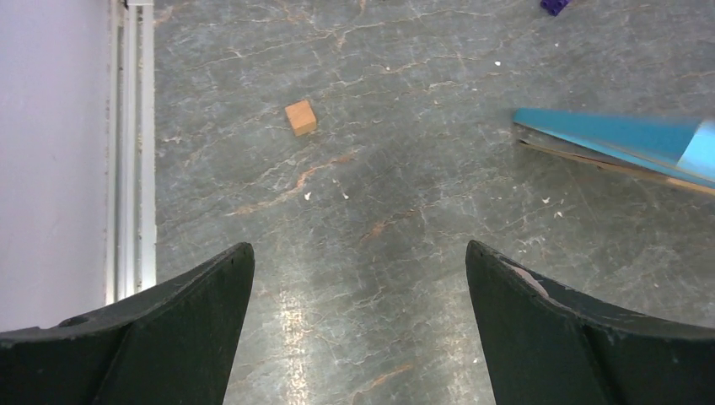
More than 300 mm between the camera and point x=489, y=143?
Yes

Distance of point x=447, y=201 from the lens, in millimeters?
473 mm.

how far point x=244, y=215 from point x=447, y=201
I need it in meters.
approx 0.256 m

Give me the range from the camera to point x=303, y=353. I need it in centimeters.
Somewhere near 42.7 cm.

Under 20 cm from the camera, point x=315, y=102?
No

